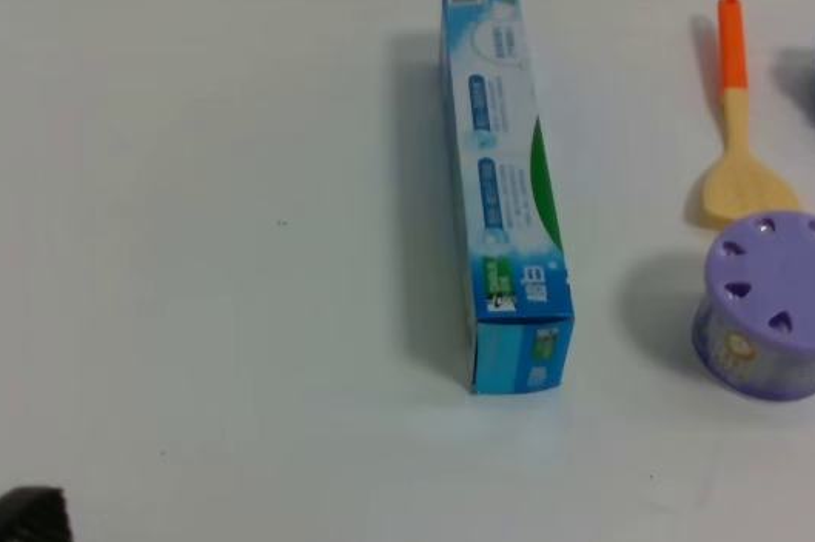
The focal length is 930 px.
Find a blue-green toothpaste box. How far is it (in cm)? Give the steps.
Location: (504, 187)
Edge pixels: (457, 189), (550, 180)
Span in the image = sqrt((550 - 457)^2 + (189 - 180)^2) = 93 px
Actual span ≈ 4.5 cm
Depth = focal length * actual span / span in the image = 930 * 4.5 / 93 = 45.0 cm
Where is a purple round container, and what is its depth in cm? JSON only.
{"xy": [789, 305], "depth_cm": 40.3}
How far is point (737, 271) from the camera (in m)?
0.414
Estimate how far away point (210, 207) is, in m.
0.503
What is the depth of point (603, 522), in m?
0.395
